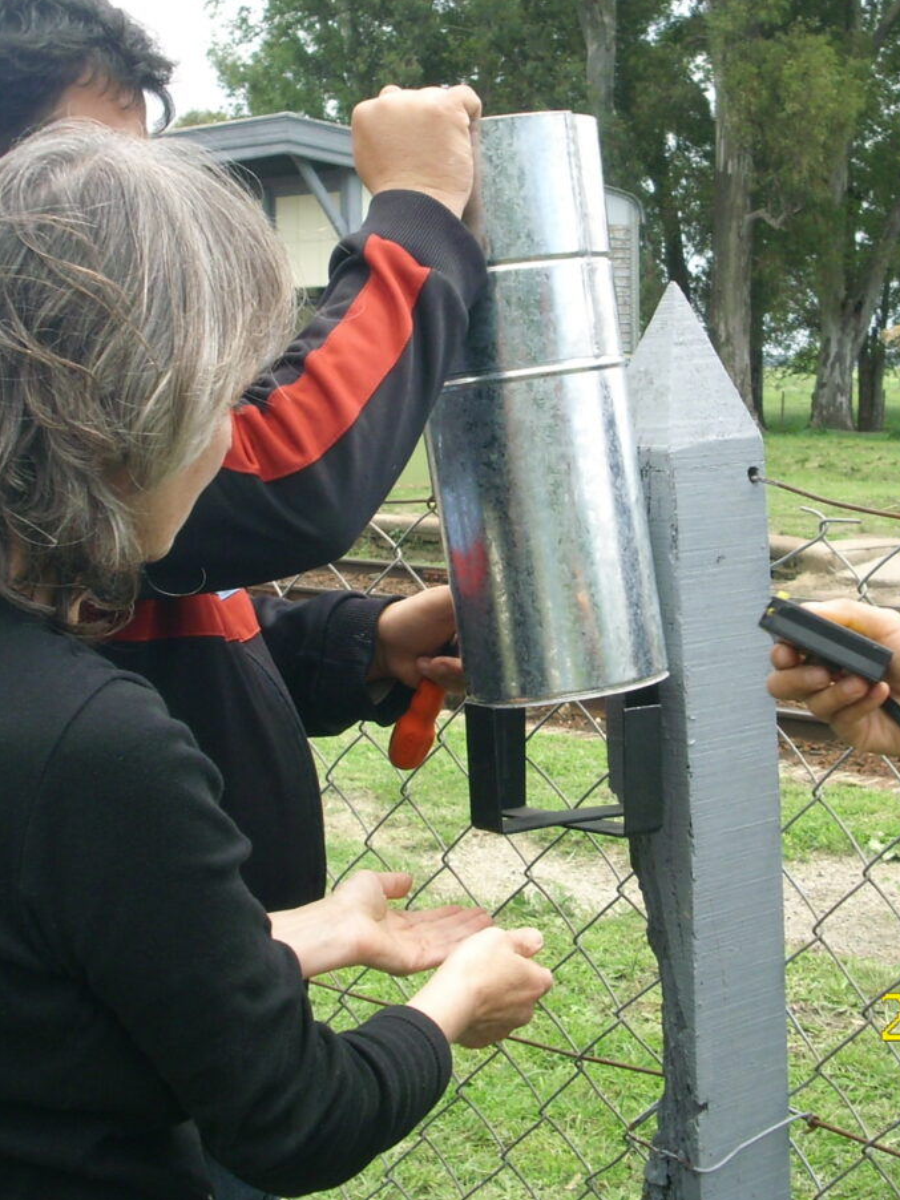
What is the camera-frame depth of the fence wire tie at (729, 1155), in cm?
153.7
